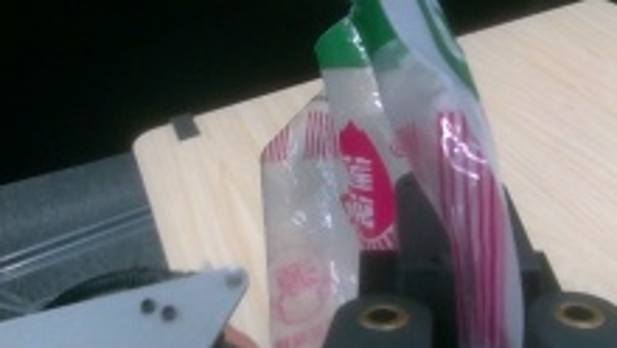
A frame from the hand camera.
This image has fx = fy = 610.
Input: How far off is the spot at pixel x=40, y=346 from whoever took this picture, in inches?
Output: 7.6 in.
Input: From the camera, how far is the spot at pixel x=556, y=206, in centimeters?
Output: 45.9 cm.
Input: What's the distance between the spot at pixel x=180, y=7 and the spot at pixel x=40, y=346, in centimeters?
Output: 107.7 cm.
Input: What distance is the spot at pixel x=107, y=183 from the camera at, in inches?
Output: 61.4 in.
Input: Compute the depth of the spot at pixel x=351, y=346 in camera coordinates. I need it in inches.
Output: 2.6 in.
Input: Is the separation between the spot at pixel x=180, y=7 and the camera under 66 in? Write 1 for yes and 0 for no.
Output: 1
